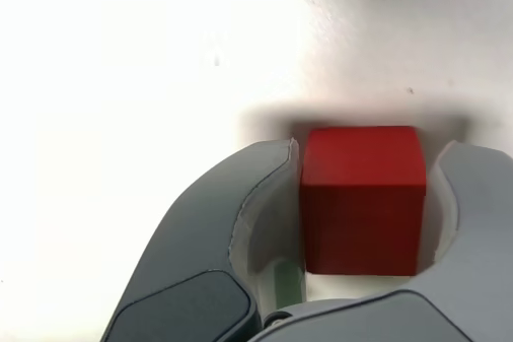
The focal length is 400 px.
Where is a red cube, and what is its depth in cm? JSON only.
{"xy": [364, 175], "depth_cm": 12.1}
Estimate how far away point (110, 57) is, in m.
0.148
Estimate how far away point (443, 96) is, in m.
0.142
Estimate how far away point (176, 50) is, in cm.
14.4
